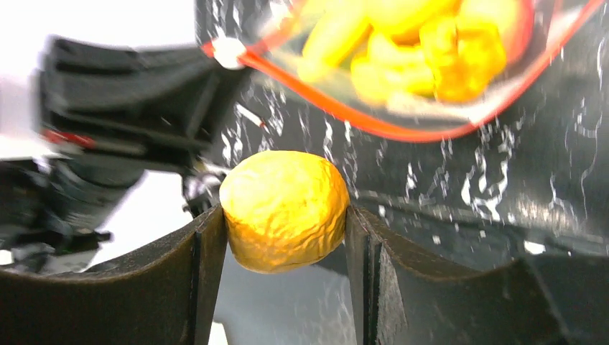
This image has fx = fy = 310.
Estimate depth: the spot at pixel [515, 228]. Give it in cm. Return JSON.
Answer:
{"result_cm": 31.1}
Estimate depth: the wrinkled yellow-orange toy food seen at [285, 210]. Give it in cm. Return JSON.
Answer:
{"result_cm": 12.4}
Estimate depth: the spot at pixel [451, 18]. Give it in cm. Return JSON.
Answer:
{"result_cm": 21.0}
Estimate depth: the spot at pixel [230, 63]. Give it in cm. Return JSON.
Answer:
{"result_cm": 18.8}
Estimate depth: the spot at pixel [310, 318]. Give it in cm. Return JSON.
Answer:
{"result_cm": 52.0}
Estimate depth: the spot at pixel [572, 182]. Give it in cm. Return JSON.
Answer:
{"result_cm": 27.6}
